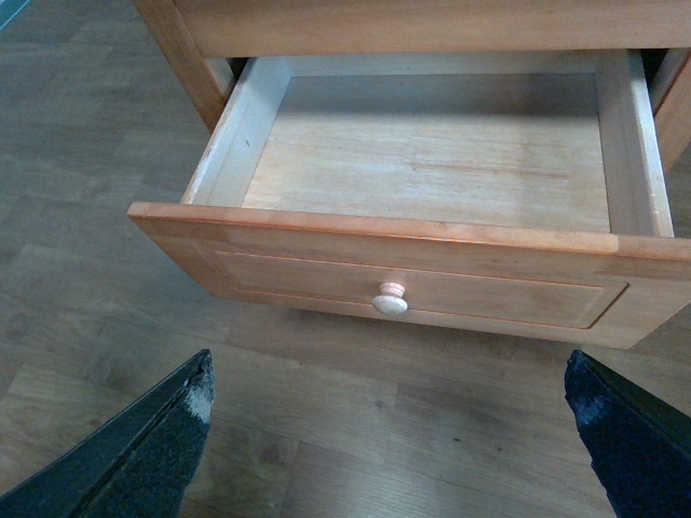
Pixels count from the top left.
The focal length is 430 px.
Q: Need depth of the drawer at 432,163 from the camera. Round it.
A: 41 cm
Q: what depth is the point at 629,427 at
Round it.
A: 8 cm
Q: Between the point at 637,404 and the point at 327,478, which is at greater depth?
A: the point at 327,478
